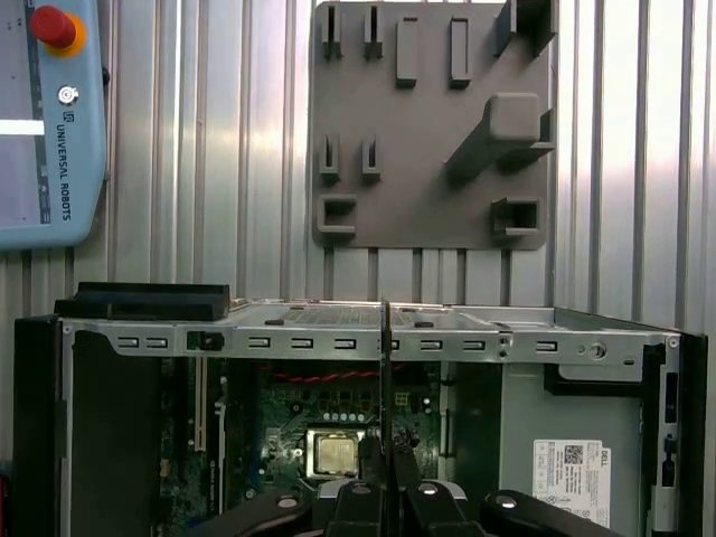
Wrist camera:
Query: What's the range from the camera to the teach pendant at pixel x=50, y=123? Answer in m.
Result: 0.364 metres.
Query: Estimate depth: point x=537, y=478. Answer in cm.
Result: 24.2 centimetres.
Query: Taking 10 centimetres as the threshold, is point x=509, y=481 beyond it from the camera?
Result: Yes.
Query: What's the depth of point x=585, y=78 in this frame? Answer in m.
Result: 0.394 metres.
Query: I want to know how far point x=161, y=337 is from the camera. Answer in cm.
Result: 22.7 centimetres.
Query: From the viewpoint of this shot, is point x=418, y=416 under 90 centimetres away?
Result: Yes.
